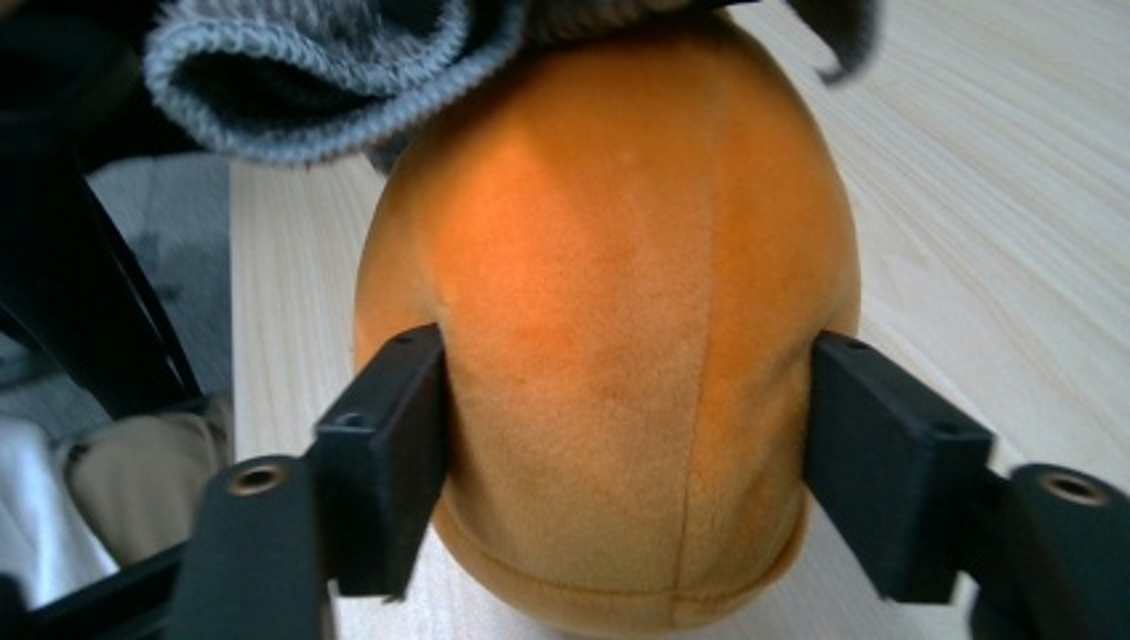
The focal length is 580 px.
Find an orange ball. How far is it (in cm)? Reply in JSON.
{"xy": [614, 332], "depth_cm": 7.4}
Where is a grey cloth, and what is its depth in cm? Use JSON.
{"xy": [307, 68], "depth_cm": 8.0}
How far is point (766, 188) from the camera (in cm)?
7.9
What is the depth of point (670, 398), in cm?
7.5
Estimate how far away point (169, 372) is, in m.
0.449
